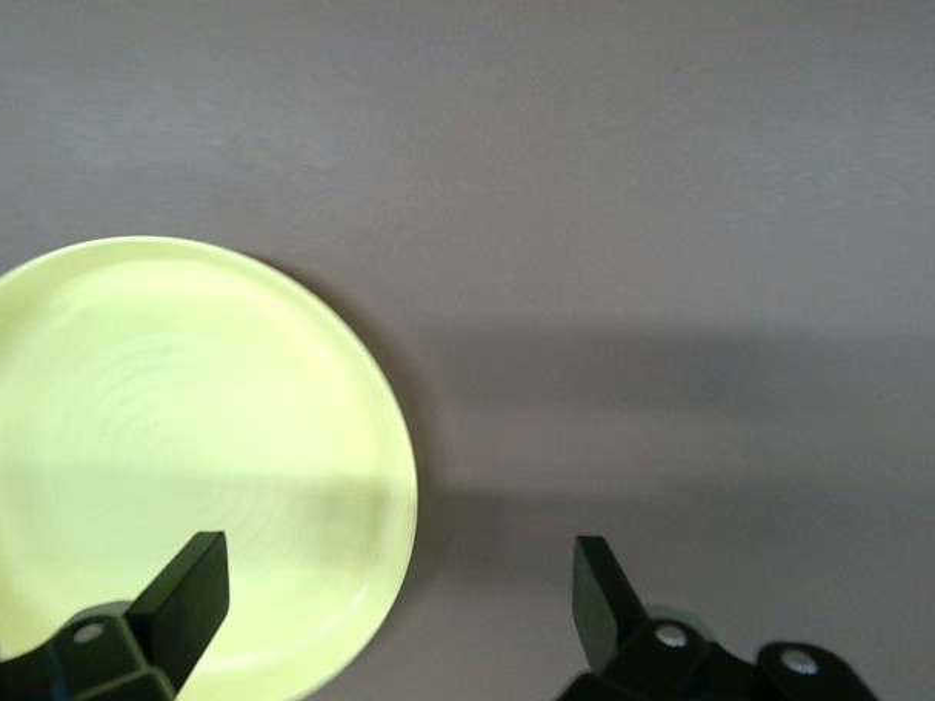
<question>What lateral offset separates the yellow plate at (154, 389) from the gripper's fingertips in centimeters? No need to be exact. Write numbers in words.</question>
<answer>ten centimetres to the left</answer>
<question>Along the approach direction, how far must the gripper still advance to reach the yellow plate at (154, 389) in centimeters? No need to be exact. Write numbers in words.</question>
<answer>six centimetres</answer>
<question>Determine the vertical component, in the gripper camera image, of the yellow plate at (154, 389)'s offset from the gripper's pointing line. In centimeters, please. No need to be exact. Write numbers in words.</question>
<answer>three centimetres up</answer>
